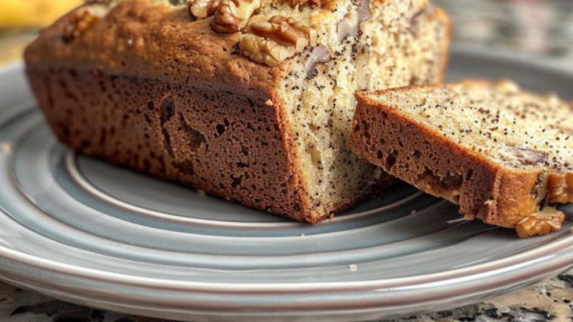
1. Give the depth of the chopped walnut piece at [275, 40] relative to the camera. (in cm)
Around 38.0 cm.
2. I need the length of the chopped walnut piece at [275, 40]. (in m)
around 0.026 m
